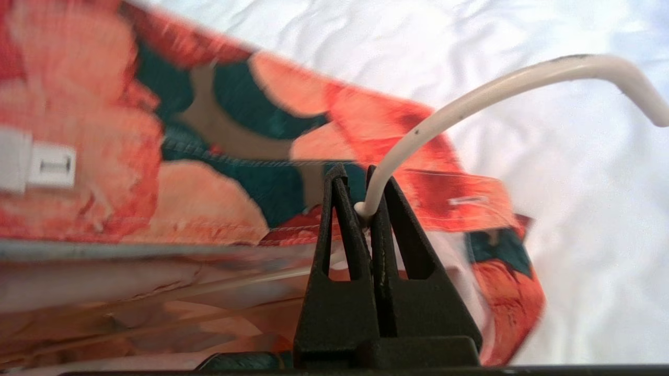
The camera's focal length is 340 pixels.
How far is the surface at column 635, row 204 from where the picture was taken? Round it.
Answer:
28 cm
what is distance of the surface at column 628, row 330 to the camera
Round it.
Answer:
25 cm
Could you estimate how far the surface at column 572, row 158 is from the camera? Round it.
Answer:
30 cm
